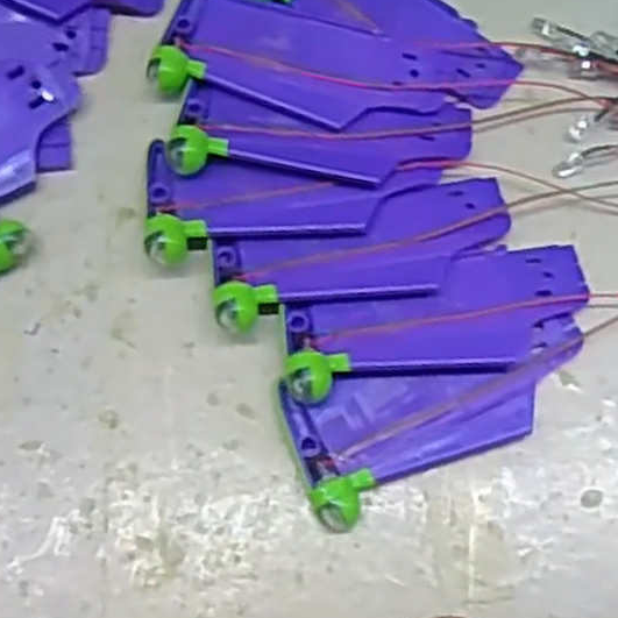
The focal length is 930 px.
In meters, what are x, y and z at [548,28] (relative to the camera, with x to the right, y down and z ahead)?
(0.080, -0.093, 0.303)

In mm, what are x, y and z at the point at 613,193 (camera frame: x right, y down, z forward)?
(95, -36, 286)

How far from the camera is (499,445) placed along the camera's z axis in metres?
0.261

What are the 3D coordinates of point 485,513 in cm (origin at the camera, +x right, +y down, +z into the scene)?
(4.9, 5.7, 26.1)

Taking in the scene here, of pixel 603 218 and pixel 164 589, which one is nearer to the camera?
pixel 164 589

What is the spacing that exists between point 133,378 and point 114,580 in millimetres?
56

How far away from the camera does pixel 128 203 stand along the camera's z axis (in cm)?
28.9

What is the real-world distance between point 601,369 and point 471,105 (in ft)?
0.306

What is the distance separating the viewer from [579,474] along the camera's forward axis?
26.4 centimetres

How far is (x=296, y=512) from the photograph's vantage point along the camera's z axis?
0.859ft

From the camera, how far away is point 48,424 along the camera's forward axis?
0.888ft

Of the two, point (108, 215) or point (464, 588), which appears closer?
point (464, 588)

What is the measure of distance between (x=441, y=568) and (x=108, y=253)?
0.439 ft

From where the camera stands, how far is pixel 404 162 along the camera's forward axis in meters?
0.282

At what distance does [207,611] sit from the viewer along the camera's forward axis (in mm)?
254

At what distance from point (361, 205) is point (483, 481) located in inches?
3.44

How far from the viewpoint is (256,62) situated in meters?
0.295

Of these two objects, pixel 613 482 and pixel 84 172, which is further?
pixel 84 172

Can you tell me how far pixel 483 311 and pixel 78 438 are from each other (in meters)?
0.122

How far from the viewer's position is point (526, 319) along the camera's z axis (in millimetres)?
271

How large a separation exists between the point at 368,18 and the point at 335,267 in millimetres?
87
